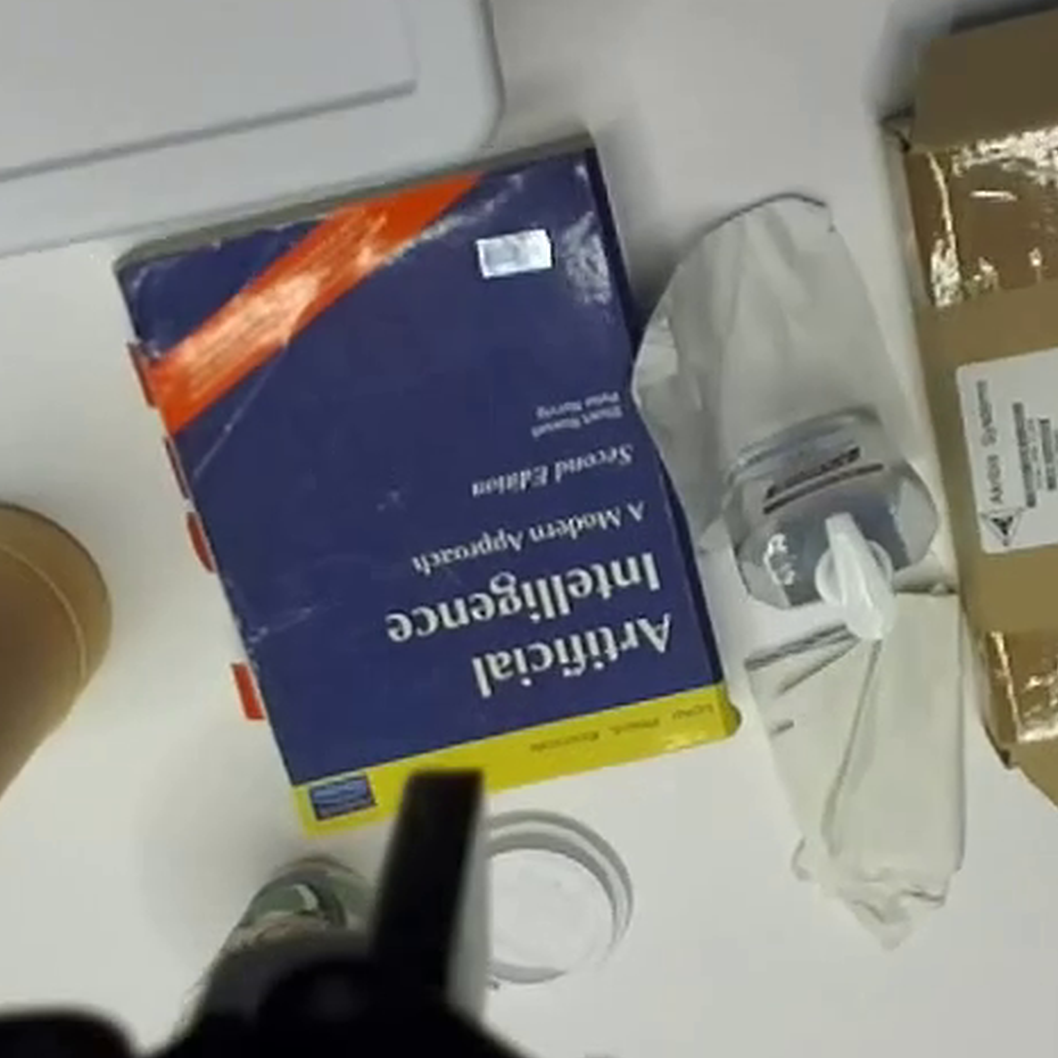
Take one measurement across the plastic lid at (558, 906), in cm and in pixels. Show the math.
Real size ≈ 7.5 cm
Opposite edges: (555, 816), (561, 978)
Apparent size = √((561 − 555)² + (978 − 816)²) = 162 px
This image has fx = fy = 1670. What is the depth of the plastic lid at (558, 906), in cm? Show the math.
Depth = focal length × real size ÷ apparent size = 1670 × 7.5 ÷ 162 = 77.3 cm
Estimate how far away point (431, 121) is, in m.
0.529
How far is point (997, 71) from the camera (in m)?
0.615
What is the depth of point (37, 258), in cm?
65.9
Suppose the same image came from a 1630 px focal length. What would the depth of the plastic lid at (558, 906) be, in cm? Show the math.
Depth = focal length × real size ÷ apparent size = 1630 × 7.5 ÷ 162 = 75.5 cm
